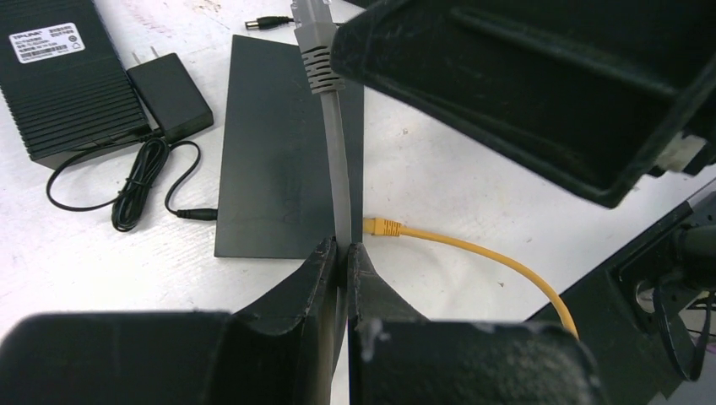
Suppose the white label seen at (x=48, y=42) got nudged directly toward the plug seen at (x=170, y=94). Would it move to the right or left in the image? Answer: right
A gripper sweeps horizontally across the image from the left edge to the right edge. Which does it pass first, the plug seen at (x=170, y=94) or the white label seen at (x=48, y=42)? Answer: the white label
